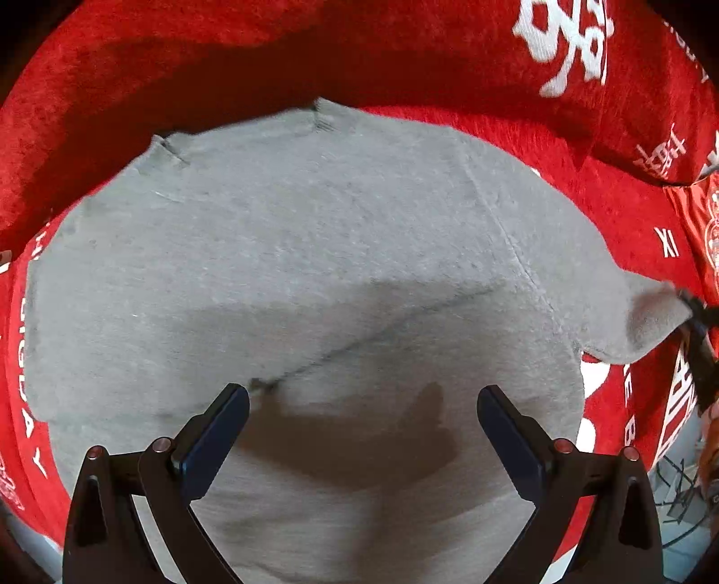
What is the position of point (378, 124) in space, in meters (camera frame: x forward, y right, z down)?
(0.182, 0.012, -0.141)

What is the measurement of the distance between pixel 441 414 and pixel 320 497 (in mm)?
81

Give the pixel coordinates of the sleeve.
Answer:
[647,318]

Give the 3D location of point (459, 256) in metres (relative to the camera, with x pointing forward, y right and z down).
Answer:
(0.164, 0.061, -0.031)

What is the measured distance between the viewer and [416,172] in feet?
0.578

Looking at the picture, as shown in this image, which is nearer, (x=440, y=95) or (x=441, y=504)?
(x=441, y=504)

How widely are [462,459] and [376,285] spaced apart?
0.371 feet

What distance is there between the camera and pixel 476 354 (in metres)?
0.150

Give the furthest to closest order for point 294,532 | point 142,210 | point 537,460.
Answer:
1. point 142,210
2. point 294,532
3. point 537,460

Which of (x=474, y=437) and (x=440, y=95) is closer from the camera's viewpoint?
(x=474, y=437)

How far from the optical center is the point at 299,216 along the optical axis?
0.523ft

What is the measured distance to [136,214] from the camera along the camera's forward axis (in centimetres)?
14.8

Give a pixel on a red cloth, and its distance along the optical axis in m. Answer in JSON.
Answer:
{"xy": [518, 138], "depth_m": 0.210}

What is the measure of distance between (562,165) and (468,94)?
0.143 meters

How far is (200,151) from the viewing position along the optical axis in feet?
0.541

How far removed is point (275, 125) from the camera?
0.176 meters

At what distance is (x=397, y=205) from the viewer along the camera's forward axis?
0.168 metres

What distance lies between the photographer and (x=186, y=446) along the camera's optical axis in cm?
6.5

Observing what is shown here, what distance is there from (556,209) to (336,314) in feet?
0.681
